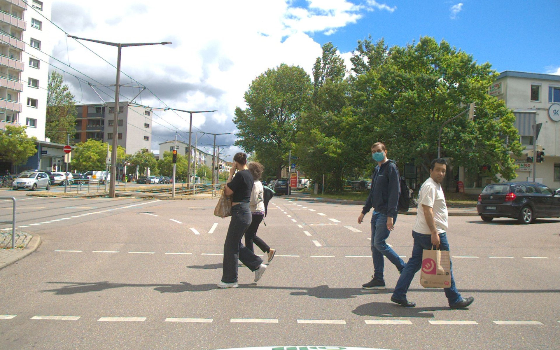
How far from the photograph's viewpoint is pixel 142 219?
16.0 metres

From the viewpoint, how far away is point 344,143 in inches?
1701

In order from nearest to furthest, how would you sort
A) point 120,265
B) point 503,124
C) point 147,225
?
point 120,265, point 147,225, point 503,124

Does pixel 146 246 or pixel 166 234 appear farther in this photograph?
pixel 166 234

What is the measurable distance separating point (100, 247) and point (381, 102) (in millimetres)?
30756

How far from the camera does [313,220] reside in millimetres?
16711

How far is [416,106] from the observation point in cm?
3428

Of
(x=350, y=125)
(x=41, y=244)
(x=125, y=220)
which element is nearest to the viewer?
(x=41, y=244)

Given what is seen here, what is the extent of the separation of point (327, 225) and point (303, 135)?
45.5 meters

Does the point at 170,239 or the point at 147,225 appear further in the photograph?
the point at 147,225

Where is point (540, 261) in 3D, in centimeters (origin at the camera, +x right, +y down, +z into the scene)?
(468, 156, 863)

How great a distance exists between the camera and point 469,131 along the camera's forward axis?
1286 inches

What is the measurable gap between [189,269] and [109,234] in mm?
4889

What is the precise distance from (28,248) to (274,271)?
5.31 meters

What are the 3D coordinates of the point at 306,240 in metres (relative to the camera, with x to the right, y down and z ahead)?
(0.53, 1.55, 11.27)

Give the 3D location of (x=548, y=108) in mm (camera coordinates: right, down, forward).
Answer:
(22873, -5282, 40761)

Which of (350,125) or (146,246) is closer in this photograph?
(146,246)

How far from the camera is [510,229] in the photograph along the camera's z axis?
13932 mm

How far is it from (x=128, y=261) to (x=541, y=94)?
1646 inches

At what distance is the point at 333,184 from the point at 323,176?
2461 mm

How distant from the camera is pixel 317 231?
44.0 feet

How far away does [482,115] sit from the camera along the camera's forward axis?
3440 centimetres

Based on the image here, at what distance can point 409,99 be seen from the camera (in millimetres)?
34498
